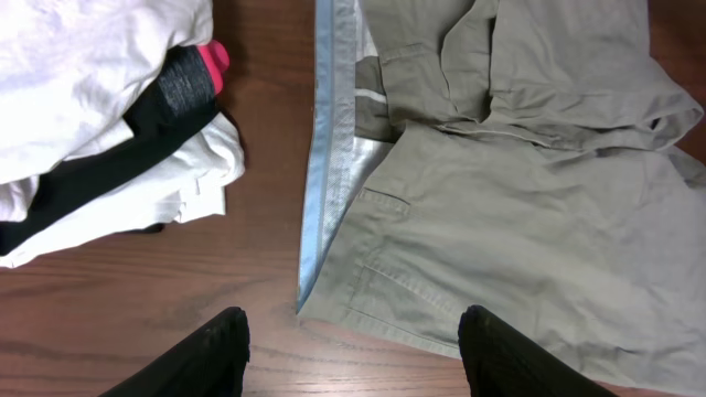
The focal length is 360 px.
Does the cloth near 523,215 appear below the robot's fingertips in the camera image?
No.
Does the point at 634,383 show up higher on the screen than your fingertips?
No.
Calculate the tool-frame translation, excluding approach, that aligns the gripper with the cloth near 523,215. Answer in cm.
It's 17.4 centimeters right and 10.7 centimeters down in the gripper's frame.
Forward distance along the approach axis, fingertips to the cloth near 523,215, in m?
That'd be 0.255 meters.
